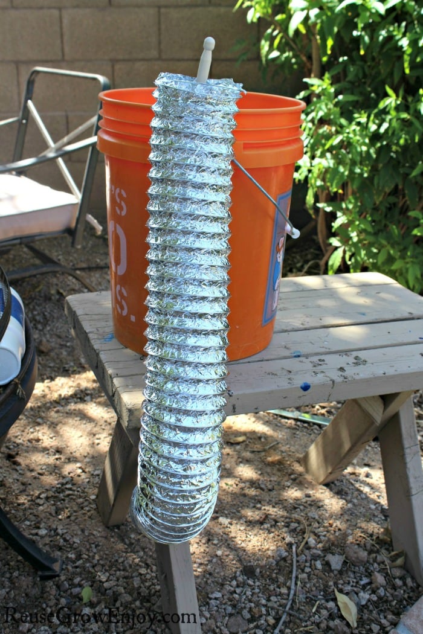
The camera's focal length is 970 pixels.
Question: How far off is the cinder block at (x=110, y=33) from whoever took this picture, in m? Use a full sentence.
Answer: Relative to the camera, the cinder block at (x=110, y=33) sits at a depth of 3.39 m.

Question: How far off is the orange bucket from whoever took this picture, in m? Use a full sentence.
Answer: The range from the camera to the orange bucket is 1.53 m.

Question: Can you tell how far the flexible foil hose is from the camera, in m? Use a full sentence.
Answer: The camera is separated from the flexible foil hose by 1.34 m.

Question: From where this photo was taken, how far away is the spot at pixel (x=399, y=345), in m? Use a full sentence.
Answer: The distance between the lens and the spot at pixel (x=399, y=345) is 1.73 m.

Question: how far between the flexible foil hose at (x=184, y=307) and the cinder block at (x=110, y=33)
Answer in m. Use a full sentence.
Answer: The flexible foil hose at (x=184, y=307) and the cinder block at (x=110, y=33) are 2.29 m apart.

